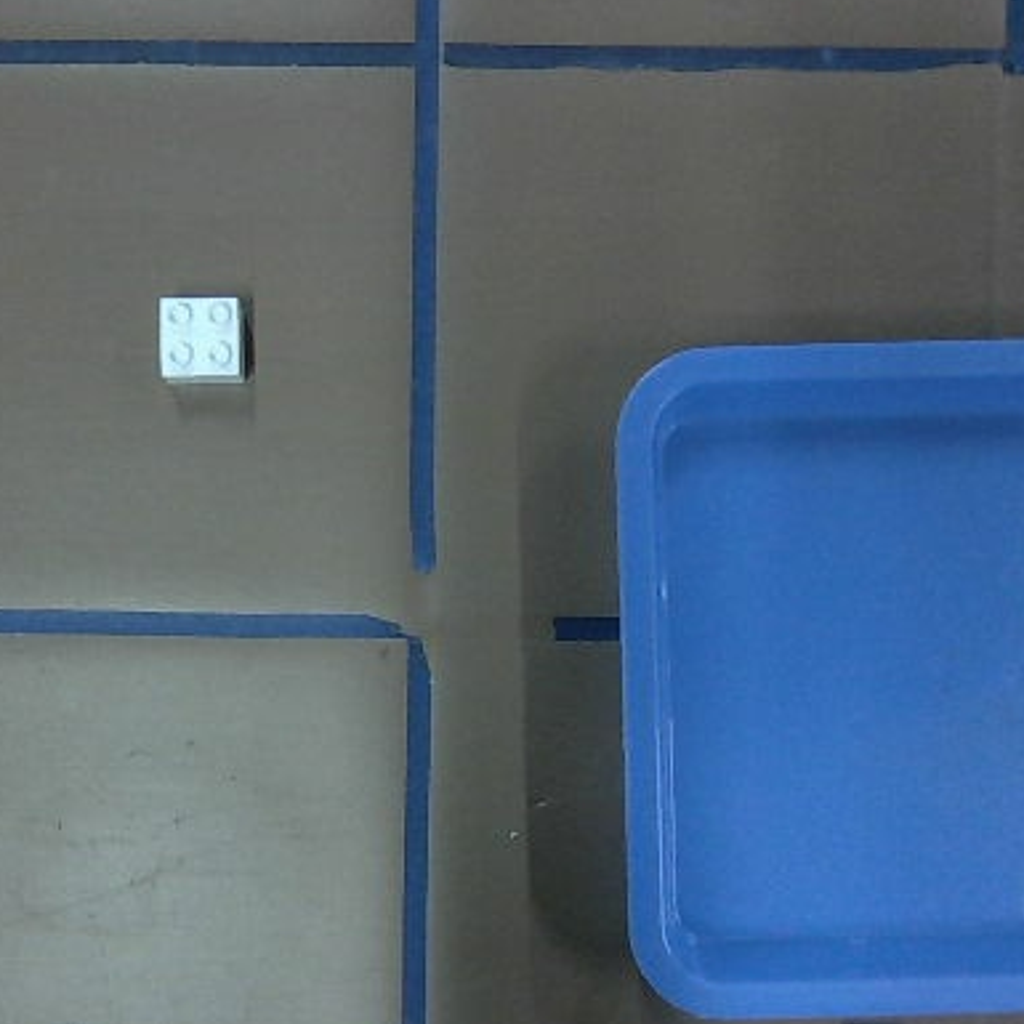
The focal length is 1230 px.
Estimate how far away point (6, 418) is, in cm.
52.3
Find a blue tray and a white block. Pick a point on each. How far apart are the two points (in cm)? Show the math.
Blue tray: pixel (916, 567), depth ~ 51.1 cm
White block: pixel (200, 331), depth ~ 50.8 cm
Gap across the image ~ 31.2 cm
Depth gap = 51.1 - 50.8 = 0.3 cm
Total distance = sqrt(gap across the image**2 + depth gap**2) = sqrt(31.2**2 + 0.3**2) = 31.2 cm
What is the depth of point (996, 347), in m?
0.478
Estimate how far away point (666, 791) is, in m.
0.504
